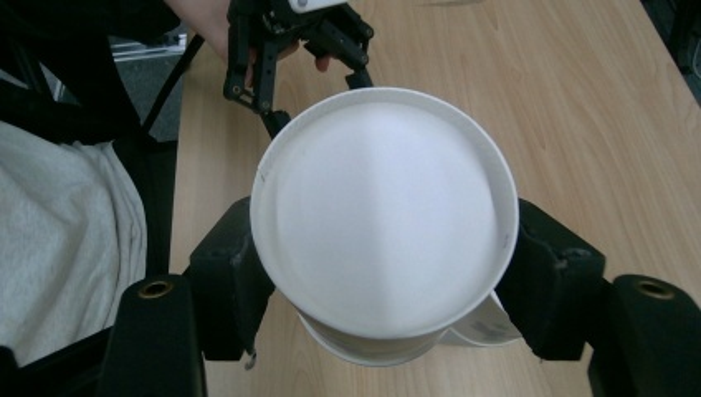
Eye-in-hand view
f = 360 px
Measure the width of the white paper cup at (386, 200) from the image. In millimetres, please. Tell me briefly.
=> The estimated width of the white paper cup at (386, 200) is 55 millimetres.
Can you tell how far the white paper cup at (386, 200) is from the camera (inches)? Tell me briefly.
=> Along the camera's viewing axis, the white paper cup at (386, 200) is 3.1 inches out.
